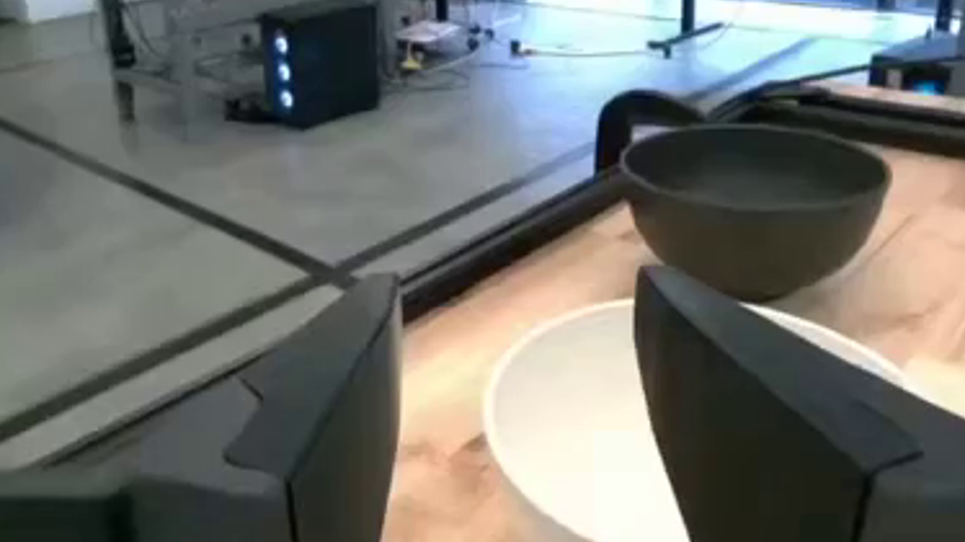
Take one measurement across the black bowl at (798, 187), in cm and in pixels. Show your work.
Real span ≈ 12.6 cm
Opposite edges: (633, 212), (878, 212)
Apparent span = 878 - 633 = 245 px
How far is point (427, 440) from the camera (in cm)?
38.3
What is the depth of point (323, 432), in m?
0.066
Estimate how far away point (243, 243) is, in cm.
261.4
